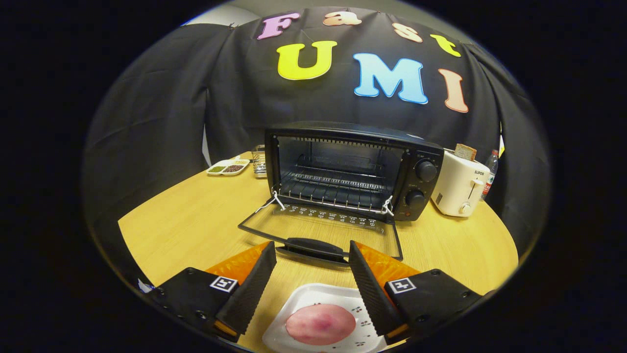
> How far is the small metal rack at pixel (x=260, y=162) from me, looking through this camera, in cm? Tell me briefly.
The camera is 45.9 centimeters from the small metal rack at pixel (x=260, y=162).
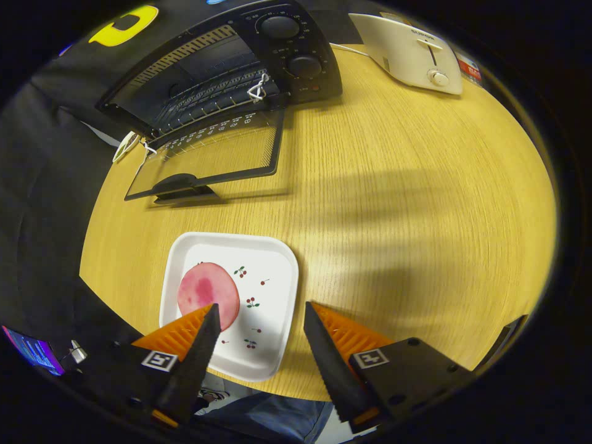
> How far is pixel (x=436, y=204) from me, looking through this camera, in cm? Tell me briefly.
The camera is 14.3 centimeters from pixel (x=436, y=204).
